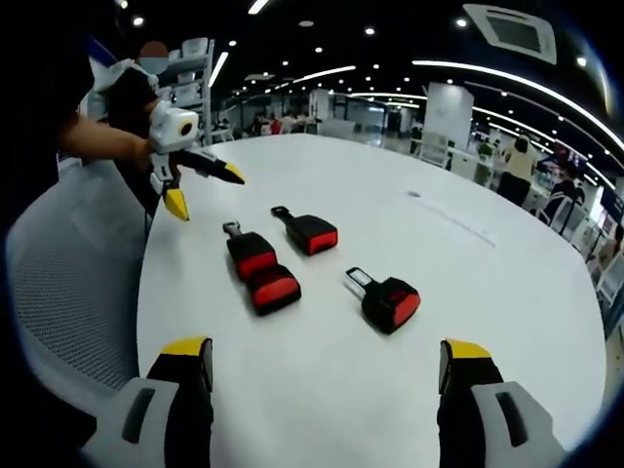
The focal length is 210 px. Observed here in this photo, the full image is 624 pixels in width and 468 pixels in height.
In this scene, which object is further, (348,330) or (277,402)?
(348,330)

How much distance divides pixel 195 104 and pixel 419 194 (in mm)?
2635

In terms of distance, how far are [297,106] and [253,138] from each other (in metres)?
5.543

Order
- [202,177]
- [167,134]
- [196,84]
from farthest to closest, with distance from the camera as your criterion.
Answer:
1. [196,84]
2. [202,177]
3. [167,134]

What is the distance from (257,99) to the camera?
5.294 m

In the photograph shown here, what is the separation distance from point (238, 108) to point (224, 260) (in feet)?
22.543

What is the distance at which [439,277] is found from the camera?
254 millimetres

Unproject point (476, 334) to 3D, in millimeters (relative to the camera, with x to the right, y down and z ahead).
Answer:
(183, 109, 170)

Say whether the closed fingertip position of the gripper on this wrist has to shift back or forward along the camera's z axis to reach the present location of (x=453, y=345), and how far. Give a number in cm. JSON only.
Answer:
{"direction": "back", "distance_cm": 3.9}

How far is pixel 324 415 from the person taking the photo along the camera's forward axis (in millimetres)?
119

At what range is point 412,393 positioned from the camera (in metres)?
0.130

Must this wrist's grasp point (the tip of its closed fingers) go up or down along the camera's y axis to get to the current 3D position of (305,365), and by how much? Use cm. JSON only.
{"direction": "down", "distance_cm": 4.7}

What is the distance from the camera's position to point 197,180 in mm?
584

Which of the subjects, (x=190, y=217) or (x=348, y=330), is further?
(x=190, y=217)

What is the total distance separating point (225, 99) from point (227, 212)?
6.784 m

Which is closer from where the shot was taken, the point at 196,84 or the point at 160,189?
the point at 160,189

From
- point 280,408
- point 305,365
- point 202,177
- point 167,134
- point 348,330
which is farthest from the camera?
point 202,177

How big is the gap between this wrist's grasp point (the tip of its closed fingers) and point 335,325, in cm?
7.5

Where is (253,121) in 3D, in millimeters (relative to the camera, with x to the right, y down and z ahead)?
(-1981, -3673, 5337)

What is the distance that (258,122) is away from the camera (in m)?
5.177

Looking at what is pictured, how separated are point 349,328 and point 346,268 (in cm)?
9.0

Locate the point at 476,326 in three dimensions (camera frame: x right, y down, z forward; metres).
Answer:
(0.190, 0.102, 0.180)

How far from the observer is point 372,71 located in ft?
14.702

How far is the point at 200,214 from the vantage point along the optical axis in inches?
15.10

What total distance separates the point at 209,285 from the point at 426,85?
21.708 ft

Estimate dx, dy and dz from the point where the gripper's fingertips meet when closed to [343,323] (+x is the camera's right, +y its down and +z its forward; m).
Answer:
(0.021, 0.021, 0.072)

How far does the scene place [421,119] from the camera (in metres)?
4.601
